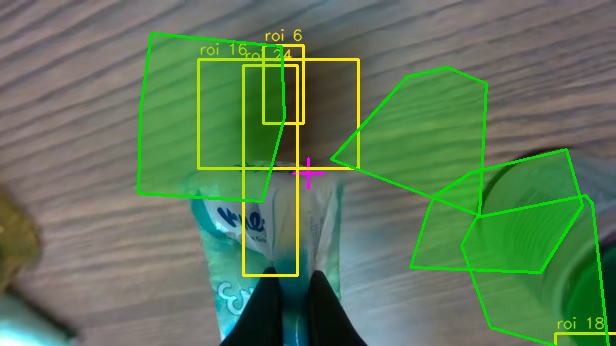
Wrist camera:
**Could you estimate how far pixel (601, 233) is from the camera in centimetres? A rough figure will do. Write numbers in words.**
ten centimetres

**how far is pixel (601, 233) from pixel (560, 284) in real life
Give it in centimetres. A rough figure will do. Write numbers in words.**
two centimetres

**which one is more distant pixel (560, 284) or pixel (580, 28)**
pixel (580, 28)

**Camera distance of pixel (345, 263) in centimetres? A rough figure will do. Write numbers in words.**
eighteen centimetres

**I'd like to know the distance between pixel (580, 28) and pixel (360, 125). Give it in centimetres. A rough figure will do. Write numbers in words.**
ten centimetres

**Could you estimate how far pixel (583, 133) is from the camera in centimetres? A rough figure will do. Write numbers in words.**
fifteen centimetres

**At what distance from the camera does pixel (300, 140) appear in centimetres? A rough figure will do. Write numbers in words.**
fifteen centimetres

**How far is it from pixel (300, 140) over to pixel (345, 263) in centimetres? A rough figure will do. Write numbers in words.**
eight centimetres

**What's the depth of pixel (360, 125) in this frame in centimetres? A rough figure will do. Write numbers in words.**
fifteen centimetres

